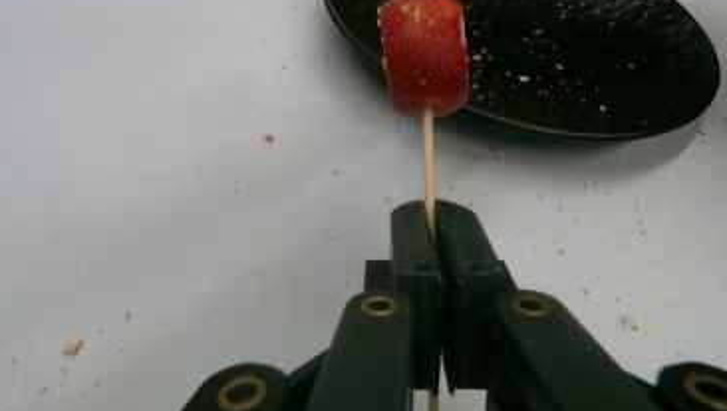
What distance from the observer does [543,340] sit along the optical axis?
5.9 cm

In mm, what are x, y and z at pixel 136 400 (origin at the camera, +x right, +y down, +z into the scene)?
(-61, 52, 117)

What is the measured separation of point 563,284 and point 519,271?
1.6 centimetres

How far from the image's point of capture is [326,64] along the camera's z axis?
213 mm

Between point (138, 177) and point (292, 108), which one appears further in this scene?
point (292, 108)

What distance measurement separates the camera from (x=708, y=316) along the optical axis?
14.5cm

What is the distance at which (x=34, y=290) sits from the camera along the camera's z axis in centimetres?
13.3

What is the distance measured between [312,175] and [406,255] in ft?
0.307

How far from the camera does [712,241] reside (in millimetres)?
167

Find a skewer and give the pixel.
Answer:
[426,169]

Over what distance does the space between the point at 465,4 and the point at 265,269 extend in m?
0.193

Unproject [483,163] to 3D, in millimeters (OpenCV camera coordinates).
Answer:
(51, -18, 182)

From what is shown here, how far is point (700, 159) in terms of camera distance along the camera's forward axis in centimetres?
19.6

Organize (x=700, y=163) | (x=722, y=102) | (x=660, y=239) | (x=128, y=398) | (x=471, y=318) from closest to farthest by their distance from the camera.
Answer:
(x=471, y=318) → (x=128, y=398) → (x=660, y=239) → (x=700, y=163) → (x=722, y=102)

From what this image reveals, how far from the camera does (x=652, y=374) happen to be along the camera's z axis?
0.426 ft

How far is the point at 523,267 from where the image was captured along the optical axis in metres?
0.152

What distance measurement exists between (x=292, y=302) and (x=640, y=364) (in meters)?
0.113

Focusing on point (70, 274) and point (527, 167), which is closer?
point (70, 274)
